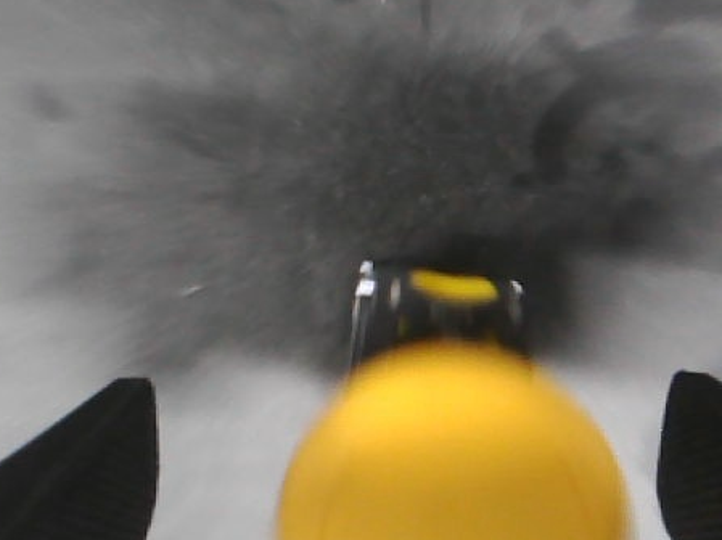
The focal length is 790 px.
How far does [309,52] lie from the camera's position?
153 millimetres

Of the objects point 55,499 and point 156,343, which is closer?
point 55,499

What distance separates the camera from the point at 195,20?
6.01 inches

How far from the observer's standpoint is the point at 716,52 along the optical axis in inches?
5.96

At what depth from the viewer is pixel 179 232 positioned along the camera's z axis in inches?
6.23

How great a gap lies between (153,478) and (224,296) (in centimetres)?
4.7

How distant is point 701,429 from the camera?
105 mm

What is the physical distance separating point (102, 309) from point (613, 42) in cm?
11.3

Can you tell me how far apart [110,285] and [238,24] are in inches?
2.23

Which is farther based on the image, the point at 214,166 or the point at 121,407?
the point at 214,166

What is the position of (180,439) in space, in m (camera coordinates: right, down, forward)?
(-0.036, 0.034, 0.164)

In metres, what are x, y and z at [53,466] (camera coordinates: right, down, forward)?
(-0.034, 0.022, 0.092)

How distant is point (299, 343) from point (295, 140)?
0.040m

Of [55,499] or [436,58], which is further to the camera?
[436,58]

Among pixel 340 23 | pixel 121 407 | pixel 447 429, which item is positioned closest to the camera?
pixel 447 429

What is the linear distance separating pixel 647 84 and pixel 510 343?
0.213ft

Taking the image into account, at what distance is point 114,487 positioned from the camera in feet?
0.347

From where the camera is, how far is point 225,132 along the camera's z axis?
155mm

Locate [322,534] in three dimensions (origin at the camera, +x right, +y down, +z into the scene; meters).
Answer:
(-0.004, 0.028, 0.087)

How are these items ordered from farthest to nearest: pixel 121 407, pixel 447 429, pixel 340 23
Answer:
pixel 340 23 > pixel 121 407 > pixel 447 429

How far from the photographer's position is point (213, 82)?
15.4cm

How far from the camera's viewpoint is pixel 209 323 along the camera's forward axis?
16.1cm

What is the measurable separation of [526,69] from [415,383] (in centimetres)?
8.7
